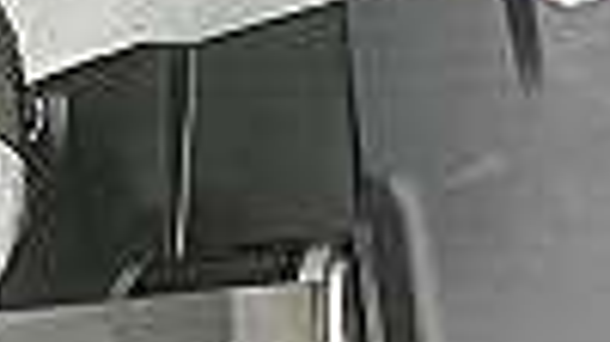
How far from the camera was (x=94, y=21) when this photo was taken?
86.1cm

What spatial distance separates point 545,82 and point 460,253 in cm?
14.0

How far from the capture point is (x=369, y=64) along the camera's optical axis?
0.468 metres

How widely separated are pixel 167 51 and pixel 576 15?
36.4 centimetres

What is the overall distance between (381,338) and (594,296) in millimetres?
146

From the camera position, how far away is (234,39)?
0.553 meters

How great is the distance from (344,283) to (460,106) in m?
0.175

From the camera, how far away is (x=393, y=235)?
42.8cm

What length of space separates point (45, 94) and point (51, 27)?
1.217ft

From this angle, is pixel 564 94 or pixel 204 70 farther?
pixel 204 70

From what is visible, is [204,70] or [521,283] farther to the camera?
[204,70]

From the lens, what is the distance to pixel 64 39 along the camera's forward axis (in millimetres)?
885

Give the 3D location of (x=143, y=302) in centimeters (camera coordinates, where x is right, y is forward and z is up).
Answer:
(-6.5, 21.8, -5.3)

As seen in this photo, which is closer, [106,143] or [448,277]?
[448,277]

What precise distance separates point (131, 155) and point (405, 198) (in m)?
0.278

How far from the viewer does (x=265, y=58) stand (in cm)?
53.7

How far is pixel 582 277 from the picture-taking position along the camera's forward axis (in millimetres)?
386

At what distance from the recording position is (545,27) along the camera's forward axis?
423mm

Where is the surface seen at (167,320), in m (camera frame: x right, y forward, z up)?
(-0.056, 0.221, -0.061)

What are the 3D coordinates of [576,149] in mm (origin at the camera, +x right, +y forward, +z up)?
(191, 403, 15)

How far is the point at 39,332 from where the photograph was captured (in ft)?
0.556
